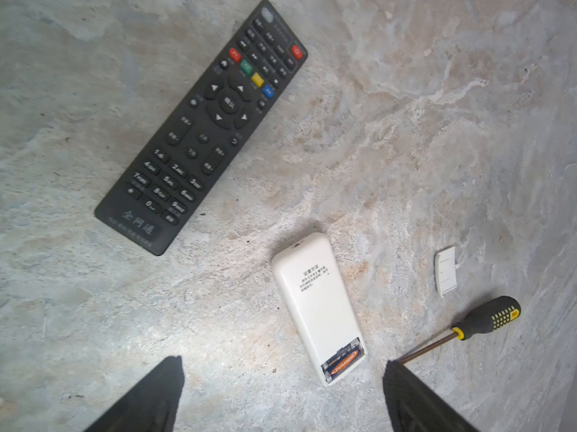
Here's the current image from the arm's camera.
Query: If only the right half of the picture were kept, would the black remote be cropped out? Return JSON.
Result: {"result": "yes"}
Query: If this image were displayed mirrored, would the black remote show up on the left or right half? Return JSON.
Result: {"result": "right"}
